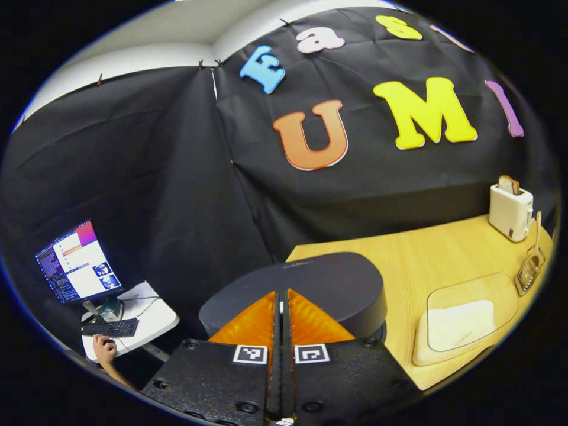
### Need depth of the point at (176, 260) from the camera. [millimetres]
Around 750 millimetres.

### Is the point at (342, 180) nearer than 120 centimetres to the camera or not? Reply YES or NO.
YES.

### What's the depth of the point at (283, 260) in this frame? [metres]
Around 1.009 metres.

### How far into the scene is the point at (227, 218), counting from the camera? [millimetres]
Around 944 millimetres.

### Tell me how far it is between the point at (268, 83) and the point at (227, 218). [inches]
Around 33.5 inches.

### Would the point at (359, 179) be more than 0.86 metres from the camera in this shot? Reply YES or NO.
NO.

